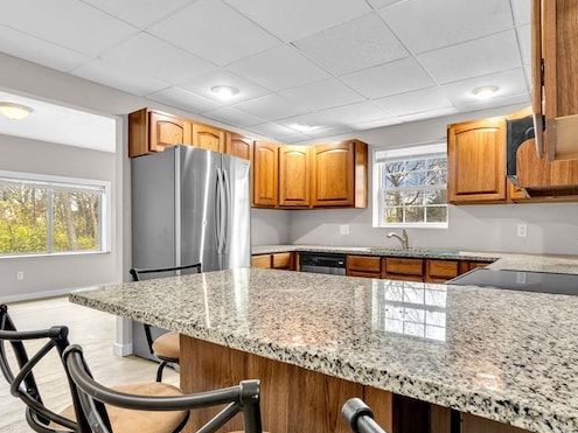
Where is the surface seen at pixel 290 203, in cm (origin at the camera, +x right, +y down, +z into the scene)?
(2, -16, 455)

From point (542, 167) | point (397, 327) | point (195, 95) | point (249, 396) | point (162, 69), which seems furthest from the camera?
point (195, 95)

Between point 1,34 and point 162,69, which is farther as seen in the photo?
point 162,69

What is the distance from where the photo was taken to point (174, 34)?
2.31 m

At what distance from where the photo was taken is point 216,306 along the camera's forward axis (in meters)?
1.06

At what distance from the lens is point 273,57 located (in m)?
2.60

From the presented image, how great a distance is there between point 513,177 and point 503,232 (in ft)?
5.13

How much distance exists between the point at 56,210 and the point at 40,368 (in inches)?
155

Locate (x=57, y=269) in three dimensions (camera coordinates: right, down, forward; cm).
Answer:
(-370, 84, 604)

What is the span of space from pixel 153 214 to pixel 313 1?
6.88 ft

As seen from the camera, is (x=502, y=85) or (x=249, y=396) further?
(x=502, y=85)

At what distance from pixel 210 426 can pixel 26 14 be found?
2.55 metres

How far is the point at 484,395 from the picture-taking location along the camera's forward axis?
504 mm

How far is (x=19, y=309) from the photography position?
5.03 m

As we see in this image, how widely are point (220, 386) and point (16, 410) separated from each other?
6.56 ft

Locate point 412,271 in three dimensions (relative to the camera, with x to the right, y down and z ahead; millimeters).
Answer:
(1147, 506, 3313)

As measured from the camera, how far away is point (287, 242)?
5220 millimetres

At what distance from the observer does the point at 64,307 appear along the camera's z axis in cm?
519

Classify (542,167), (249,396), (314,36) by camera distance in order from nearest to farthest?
1. (249,396)
2. (542,167)
3. (314,36)

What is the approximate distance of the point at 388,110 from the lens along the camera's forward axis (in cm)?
365

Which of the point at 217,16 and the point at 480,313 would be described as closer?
the point at 480,313

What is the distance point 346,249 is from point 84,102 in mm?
2768

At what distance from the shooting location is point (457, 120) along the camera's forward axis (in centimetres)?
372
